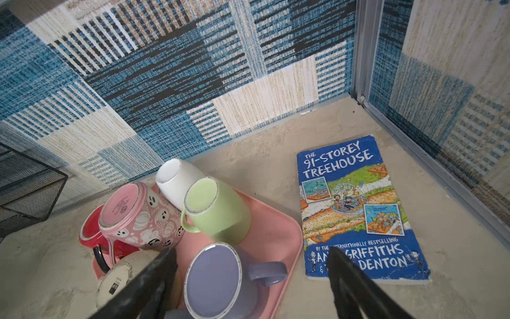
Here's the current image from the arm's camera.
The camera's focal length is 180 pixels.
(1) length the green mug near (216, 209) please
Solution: roughly 11.6cm
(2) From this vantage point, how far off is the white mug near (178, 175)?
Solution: roughly 30.7cm
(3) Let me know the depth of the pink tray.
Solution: roughly 29.3cm
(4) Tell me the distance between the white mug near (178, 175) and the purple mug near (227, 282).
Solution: roughly 17.8cm
